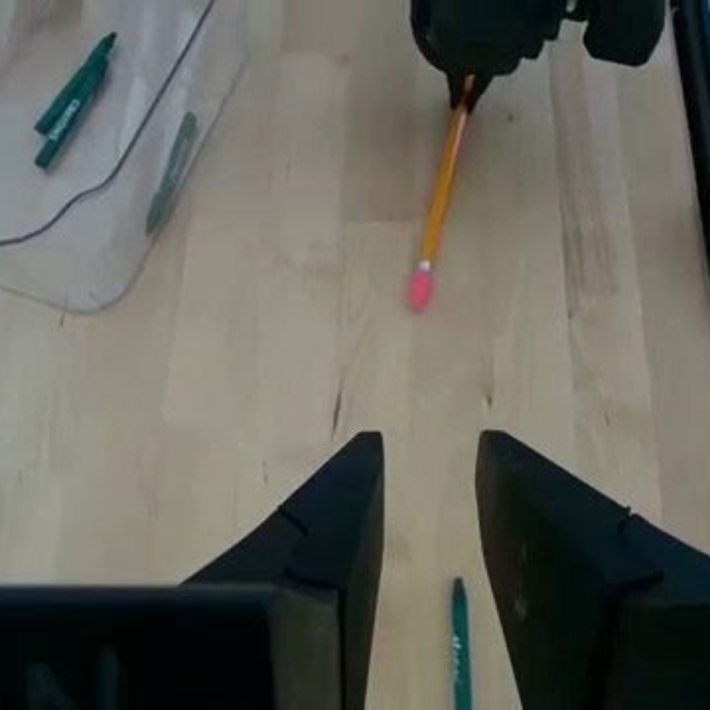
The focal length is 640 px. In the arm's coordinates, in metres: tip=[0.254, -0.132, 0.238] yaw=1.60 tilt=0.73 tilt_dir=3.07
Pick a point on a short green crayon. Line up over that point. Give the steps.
Short green crayon: at (458, 641)
Spot straight below the gripper: (353, 568)
Gap right in the picture ≈ 0.054 m
Gap up in the picture ≈ -0.038 m
Picture right, in the arm's axes = (cos(yaw), sin(yaw)) = (cos(1.60), sin(1.60)) = (-0.029, 1.000)
Picture up, in the arm's axes = (-sin(yaw), cos(yaw)) = (-1.000, -0.029)
Move = gap right × picture right + gap up × picture up = 0.054 × (-0.029, 1.000) + (-0.038) × (-1.000, -0.029) = (0.036, 0.055) m
Goal = tip + move = (0.254, -0.132) + (0.036, 0.055) = (0.290, -0.077) m
Length of the move = √(0.036² + 0.055²) = 0.066 m
Lined up before moving (within 0.02 m)? 0.066 ≥ 0.02, so no
